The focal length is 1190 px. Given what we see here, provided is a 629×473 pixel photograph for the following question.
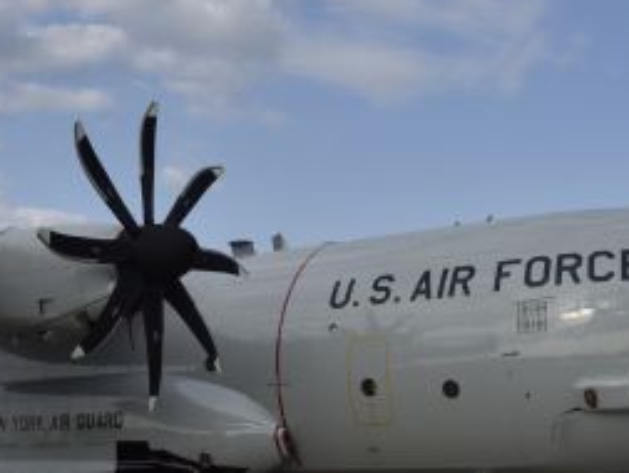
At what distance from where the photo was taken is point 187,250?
1448cm

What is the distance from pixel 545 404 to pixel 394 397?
5.94 ft

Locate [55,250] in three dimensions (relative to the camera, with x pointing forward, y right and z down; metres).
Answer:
(13.80, -3.02, 0.16)

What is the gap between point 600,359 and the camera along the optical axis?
12581mm

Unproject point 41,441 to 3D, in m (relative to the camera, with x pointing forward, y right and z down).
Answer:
(15.95, -3.71, 2.78)

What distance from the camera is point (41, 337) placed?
15.6 meters

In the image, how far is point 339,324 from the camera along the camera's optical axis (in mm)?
14406

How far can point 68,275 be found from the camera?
14554 millimetres

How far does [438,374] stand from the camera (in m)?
13.4

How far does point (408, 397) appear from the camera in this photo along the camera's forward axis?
44.7 feet

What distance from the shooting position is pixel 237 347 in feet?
49.8

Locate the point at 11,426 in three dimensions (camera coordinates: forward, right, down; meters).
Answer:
(16.24, -4.19, 2.63)

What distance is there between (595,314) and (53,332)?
6.75 meters

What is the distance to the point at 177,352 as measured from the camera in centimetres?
1553

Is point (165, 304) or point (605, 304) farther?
point (165, 304)

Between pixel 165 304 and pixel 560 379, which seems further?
pixel 165 304

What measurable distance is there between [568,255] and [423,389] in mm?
2193

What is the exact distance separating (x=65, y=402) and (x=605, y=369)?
7.21m

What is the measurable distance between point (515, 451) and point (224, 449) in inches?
143

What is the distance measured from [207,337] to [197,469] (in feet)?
5.76
